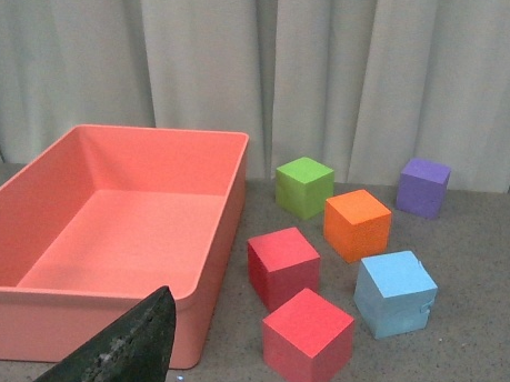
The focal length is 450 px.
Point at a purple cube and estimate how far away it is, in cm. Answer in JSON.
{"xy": [423, 178], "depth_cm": 62.8}
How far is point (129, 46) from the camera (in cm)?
63.4
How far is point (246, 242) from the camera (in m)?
0.583
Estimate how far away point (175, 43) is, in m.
0.625
